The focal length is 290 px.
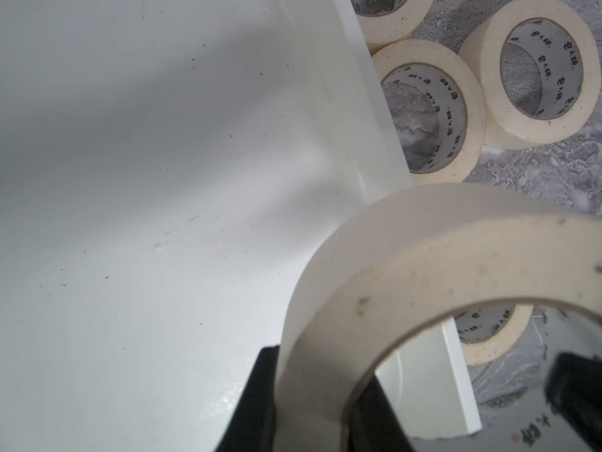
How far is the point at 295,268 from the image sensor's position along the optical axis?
24.2 cm

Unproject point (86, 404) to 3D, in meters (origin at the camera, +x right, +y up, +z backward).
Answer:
(-0.156, -0.121, -0.231)

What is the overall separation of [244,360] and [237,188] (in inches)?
5.04

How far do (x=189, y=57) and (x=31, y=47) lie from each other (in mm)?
107

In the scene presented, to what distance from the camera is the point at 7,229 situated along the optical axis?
0.216 meters

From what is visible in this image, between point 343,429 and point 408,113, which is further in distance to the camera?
point 408,113

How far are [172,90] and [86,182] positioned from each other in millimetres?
90

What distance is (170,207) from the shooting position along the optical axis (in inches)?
8.97

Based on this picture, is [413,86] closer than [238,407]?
No

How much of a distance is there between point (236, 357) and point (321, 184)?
146 millimetres

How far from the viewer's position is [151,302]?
23.1cm

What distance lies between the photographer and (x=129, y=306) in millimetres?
230

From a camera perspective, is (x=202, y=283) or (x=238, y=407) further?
(x=202, y=283)

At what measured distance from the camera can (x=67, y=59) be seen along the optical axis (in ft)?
0.694

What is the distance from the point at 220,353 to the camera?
24.0cm

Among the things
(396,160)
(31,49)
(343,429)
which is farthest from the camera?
(31,49)

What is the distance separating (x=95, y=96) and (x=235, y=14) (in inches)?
4.74

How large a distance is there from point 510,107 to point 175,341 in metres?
0.314

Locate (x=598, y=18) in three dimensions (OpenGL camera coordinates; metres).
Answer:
(0.293, 0.191, -0.258)

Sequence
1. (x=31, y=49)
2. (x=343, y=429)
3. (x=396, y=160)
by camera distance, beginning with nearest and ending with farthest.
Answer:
(x=343, y=429), (x=396, y=160), (x=31, y=49)

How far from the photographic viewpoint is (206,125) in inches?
8.90

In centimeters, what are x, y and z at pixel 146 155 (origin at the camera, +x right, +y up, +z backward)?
(-11.7, 5.1, -22.3)

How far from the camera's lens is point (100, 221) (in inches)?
8.78
